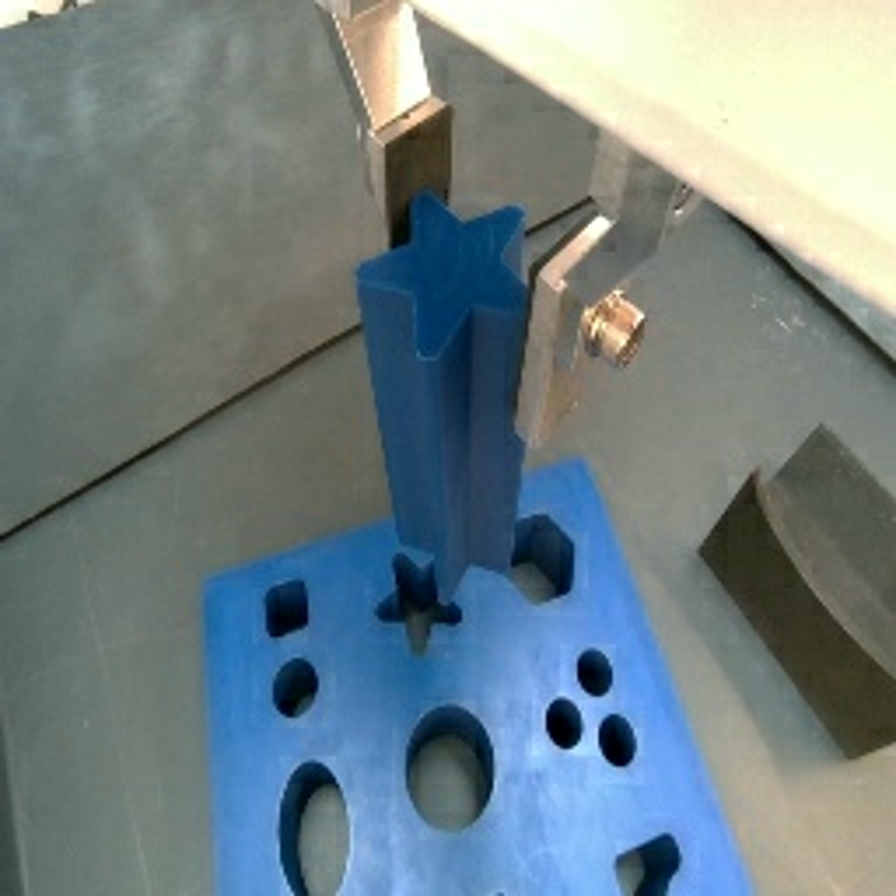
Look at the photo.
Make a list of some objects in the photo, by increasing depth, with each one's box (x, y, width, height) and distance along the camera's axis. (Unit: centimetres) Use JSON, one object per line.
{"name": "blue board with holes", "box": [206, 462, 546, 434], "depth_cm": 28.2}
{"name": "dark curved block", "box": [700, 427, 196, 329], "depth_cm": 36.0}

